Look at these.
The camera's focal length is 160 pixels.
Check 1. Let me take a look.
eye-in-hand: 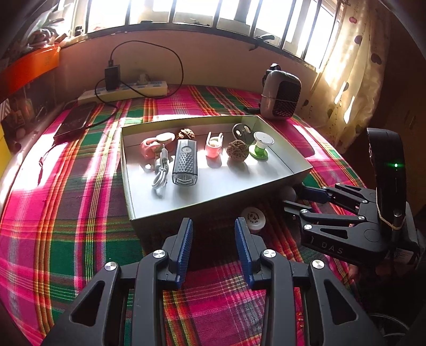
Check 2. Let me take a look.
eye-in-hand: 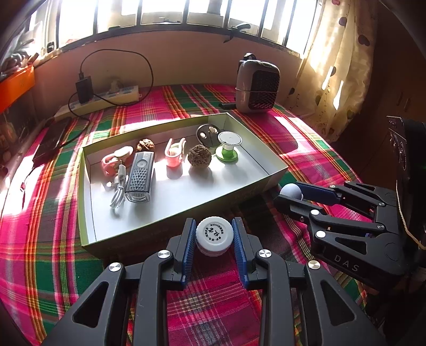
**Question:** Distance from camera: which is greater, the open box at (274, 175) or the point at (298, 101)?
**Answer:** The point at (298, 101).

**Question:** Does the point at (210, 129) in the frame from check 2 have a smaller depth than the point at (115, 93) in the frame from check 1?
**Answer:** Yes.

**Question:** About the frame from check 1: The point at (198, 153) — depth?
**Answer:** ~23.2 cm.

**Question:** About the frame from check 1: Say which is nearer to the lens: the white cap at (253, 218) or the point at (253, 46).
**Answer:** The white cap at (253, 218).

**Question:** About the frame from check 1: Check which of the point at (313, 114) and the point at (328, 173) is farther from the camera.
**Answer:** The point at (313, 114).

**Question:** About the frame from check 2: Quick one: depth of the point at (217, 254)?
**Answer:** ~10.5 cm.

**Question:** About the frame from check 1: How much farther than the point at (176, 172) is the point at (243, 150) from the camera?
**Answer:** ~5.0 cm.

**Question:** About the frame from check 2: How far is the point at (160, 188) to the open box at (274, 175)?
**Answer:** ~13.8 cm.

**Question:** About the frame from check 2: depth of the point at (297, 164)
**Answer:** ~26.3 cm.

